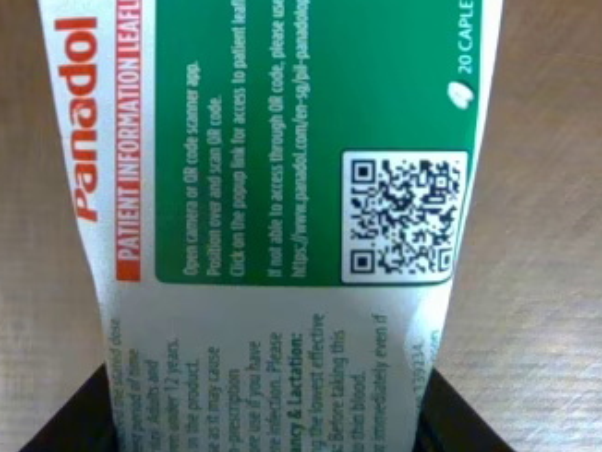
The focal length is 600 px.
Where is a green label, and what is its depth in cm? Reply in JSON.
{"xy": [316, 48], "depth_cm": 6.0}
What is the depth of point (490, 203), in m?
0.106
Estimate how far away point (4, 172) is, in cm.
10.5
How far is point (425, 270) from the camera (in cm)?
6.4
